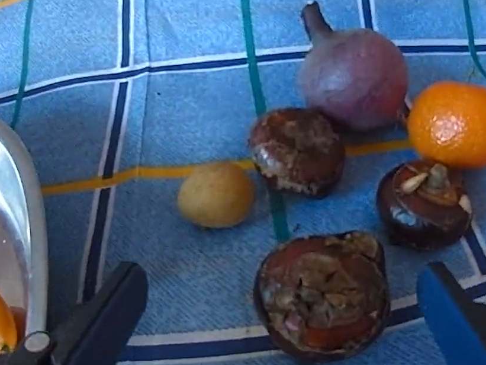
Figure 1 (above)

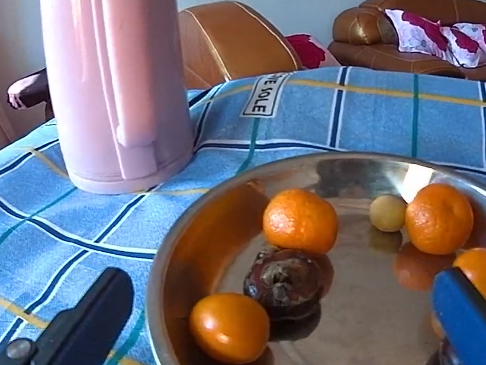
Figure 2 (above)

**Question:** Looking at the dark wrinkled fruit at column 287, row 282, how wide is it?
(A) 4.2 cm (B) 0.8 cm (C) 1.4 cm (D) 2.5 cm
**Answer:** A

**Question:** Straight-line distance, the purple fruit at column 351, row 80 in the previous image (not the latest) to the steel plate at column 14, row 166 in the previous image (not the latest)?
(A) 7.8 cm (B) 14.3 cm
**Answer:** B

